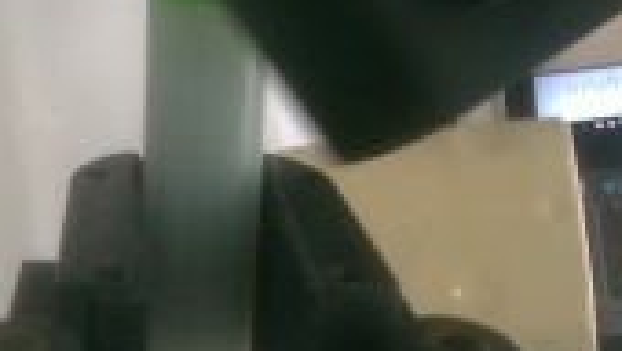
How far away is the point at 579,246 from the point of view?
274 millimetres

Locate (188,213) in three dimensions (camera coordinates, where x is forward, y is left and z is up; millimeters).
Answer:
(85, 13, -4)

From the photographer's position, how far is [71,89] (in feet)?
0.589

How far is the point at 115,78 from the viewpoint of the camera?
0.204 meters

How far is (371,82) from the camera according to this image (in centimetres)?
6.4

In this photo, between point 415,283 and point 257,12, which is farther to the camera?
point 415,283

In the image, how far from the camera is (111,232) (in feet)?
0.268

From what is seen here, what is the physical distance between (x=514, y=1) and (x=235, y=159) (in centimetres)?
3.1

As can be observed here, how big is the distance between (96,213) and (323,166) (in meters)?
0.206

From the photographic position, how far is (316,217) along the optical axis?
87 mm

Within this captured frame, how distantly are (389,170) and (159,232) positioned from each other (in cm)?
20.6

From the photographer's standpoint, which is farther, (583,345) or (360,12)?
(583,345)

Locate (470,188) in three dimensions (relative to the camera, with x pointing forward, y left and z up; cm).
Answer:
(28.2, -5.0, -0.4)

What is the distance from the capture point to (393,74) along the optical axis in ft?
0.221

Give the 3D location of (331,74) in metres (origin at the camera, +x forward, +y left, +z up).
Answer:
(0.060, -0.001, 0.007)

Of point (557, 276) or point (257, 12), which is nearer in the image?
point (257, 12)

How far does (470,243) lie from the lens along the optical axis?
0.917 ft

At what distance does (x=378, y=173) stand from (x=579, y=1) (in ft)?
0.709

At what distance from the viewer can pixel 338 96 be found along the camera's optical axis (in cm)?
6.3

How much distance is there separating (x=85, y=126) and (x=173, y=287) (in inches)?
4.27
